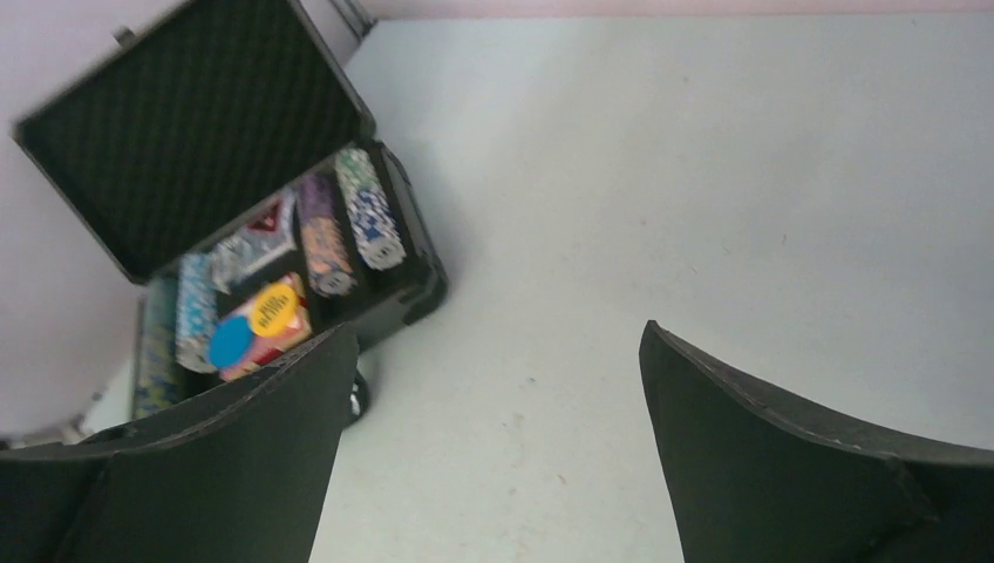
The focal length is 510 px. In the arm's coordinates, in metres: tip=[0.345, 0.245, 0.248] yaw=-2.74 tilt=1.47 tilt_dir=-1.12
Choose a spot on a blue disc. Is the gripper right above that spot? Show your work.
Blue disc: at (232, 334)
Where the gripper would land: (643, 483)
Offset right in the picture ≈ -0.332 m
Offset up in the picture ≈ 0.138 m
Picture right, in the arm's axes = (cos(yaw), sin(yaw)) = (cos(-2.74), sin(-2.74)) = (-0.920, -0.391)
Picture up, in the arm's axes = (-sin(yaw), cos(yaw)) = (0.391, -0.920)
Move = offset right × picture right + offset up × picture up = -0.332 × (-0.920, -0.391) + 0.138 × (0.391, -0.920) = (0.359, 0.003) m
New position = tip + move = (0.345, 0.245) + (0.359, 0.003) = (0.704, 0.248) m
Length of the move = √(0.359² + 0.003²) = 0.359 m
Lined up (within 0.02 m)? 0.359 ≥ 0.02, so no
